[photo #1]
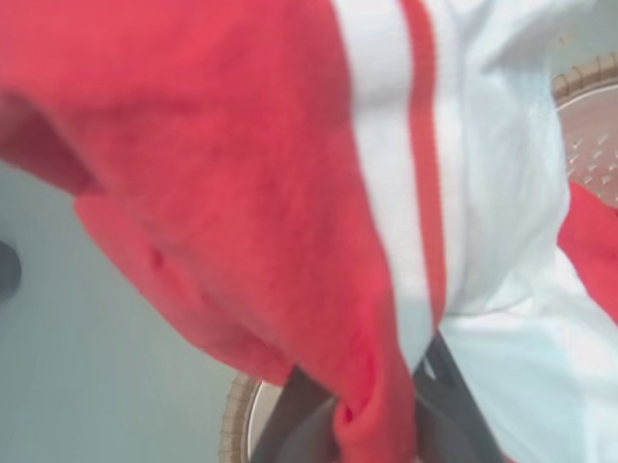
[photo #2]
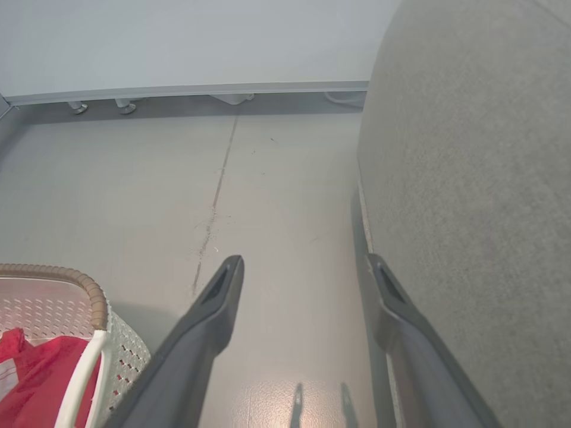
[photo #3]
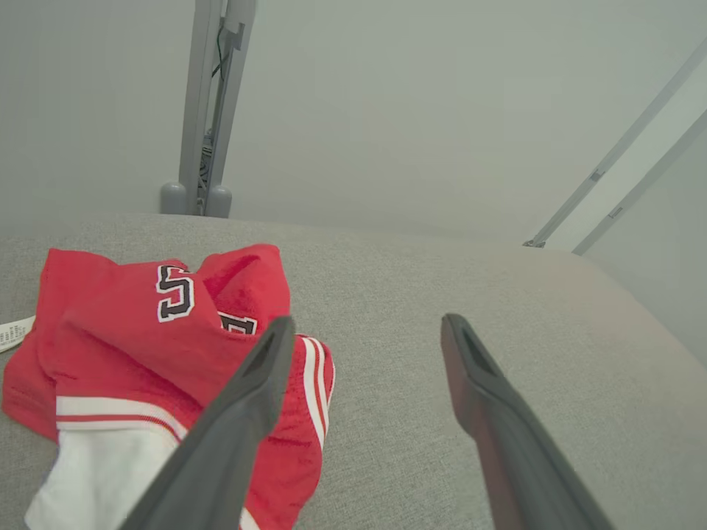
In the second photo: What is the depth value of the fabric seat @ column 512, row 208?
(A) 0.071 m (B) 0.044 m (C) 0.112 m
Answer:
C
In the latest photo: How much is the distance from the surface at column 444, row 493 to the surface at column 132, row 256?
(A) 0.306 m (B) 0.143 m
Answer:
A
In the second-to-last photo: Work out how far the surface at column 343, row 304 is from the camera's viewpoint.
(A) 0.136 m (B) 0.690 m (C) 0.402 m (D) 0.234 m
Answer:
C
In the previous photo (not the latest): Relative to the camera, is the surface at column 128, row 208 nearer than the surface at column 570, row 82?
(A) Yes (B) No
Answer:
B
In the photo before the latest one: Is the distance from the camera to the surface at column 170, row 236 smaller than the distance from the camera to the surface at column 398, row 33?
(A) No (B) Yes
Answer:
A
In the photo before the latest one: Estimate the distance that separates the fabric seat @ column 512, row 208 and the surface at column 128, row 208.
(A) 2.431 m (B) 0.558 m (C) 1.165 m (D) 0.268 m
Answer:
B
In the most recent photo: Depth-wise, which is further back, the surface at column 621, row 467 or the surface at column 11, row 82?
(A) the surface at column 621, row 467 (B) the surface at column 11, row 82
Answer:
B
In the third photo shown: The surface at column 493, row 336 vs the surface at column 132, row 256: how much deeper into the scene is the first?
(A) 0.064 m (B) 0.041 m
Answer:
A
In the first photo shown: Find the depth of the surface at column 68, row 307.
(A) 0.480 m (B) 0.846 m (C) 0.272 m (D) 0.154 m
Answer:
A
